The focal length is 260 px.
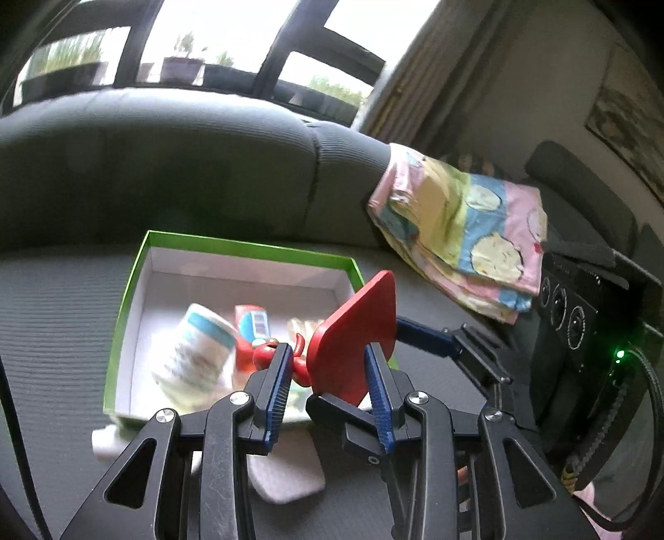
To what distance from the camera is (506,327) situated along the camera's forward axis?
1.946 feet

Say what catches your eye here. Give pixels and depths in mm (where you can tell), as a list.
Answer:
- folded pastel cloth [465,233]: 655 mm
- grey sofa seat [54,316]
- open green box [129,299]: 192 mm
- small red-and-blue pack [251,324]: 245 mm
- white bottle [195,353]: 171 mm

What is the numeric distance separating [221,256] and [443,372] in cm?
39.0

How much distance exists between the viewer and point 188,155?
0.323m

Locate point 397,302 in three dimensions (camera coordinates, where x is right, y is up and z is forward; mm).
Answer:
(130, -36, 476)

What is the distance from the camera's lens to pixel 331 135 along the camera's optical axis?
480 mm

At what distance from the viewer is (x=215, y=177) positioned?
0.368 m

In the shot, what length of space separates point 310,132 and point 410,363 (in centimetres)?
47.6

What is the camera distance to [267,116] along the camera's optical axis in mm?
401

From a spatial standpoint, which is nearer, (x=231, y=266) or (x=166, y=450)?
(x=166, y=450)

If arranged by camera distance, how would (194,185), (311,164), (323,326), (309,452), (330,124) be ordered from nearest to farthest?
(323,326) < (309,452) < (194,185) < (311,164) < (330,124)

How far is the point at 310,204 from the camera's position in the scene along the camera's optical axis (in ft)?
1.601

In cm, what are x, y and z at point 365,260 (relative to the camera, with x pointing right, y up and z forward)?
(7.5, 4.8, 53.5)

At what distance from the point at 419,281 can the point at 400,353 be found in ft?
0.837

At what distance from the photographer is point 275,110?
1.421 ft

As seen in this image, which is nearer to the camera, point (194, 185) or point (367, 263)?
point (194, 185)

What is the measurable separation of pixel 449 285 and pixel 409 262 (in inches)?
5.33

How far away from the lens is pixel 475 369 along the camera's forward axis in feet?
0.479
